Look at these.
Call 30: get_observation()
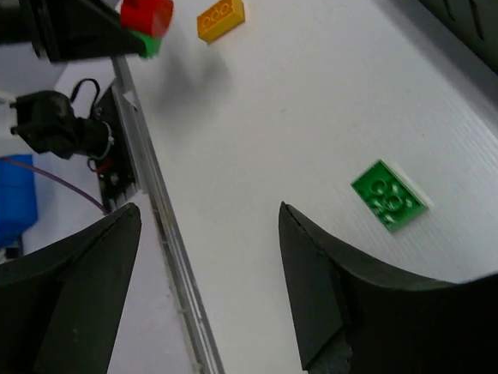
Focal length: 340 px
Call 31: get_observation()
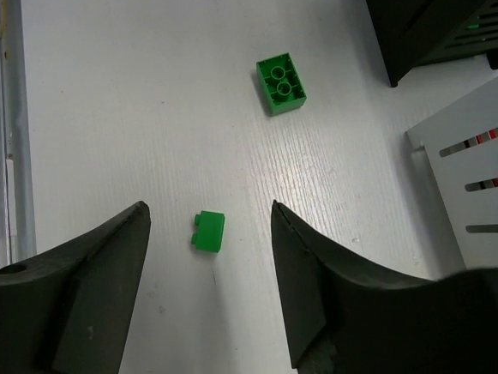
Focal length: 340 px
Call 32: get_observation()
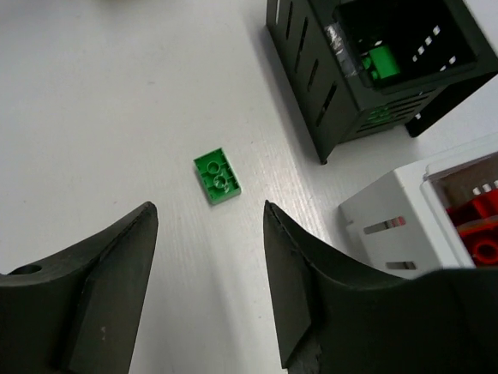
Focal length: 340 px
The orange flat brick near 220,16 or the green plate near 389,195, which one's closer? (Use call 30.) The green plate sits closer.
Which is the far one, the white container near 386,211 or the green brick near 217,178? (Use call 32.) The more distant is the green brick.
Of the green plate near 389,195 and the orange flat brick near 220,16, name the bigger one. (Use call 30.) The orange flat brick, at its longest.
